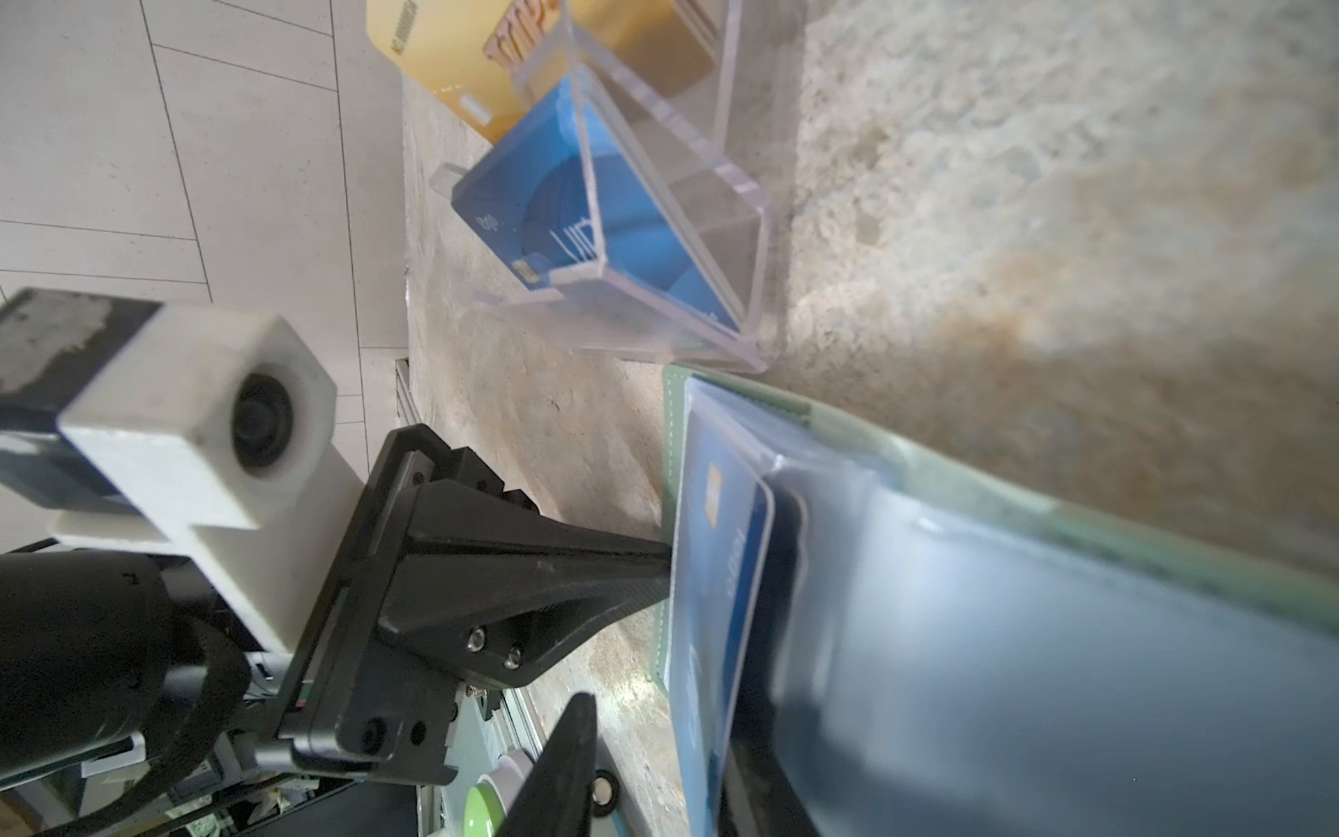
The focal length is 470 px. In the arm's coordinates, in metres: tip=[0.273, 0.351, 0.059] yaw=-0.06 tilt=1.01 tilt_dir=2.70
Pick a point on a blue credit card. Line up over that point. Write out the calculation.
Blue credit card: pixel (518, 199)
Going straight down, the gripper lands at: (781, 650)
Gap right in the image ≈ -0.046 m
Gap up in the image ≈ 0.104 m
Image right, in the arm's axes = (cos(yaw), sin(yaw)) = (cos(-0.06), sin(-0.06)) = (0.998, -0.060)
Image up, in the arm's axes = (-sin(yaw), cos(yaw)) = (0.060, 0.998)
Move = gap right · image right + gap up · image up = -0.046 · (0.998, -0.060) + 0.104 · (0.060, 0.998) = (-0.040, 0.107) m
Target = tip + move = (0.273, 0.351) + (-0.040, 0.107) = (0.233, 0.458) m
Length of the move = √((-0.040)² + 0.107²) = 0.114 m
Lined up before moving (within 0.02 m)? 0.114 ≥ 0.02, so no
